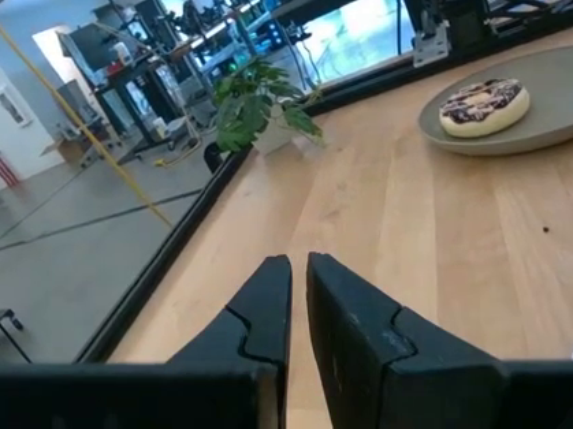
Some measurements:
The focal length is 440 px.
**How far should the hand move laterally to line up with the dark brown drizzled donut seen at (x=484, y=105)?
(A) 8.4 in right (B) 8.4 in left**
A

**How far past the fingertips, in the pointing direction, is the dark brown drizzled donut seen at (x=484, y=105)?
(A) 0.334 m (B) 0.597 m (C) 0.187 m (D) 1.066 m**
A

